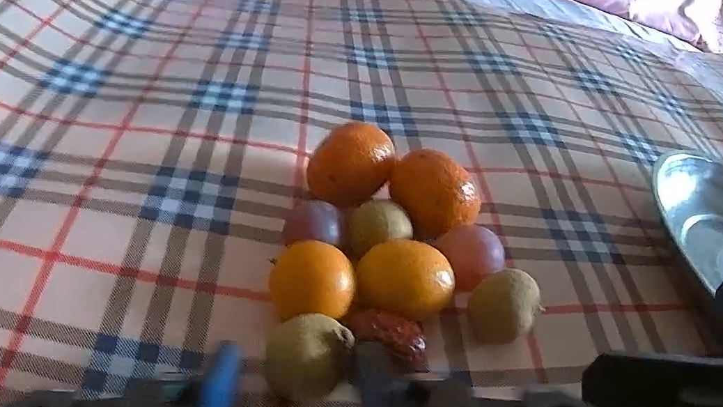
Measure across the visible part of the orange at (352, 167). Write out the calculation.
Real span ≈ 3.3 cm
Opposite edges: (325, 140), (376, 191)
Span in the image = √((376 - 325)² + (191 - 140)²) = 72 px
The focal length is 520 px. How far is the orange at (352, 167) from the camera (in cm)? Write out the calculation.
Depth = focal length · real span / span in the image = 520 · 3.3 / 72 = 23.8 cm
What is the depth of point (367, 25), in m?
0.45
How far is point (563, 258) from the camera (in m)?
0.23
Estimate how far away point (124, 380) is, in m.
0.17
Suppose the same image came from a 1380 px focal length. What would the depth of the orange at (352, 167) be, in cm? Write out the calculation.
Depth = focal length · real span / span in the image = 1380 · 3.3 / 72 = 63.2 cm
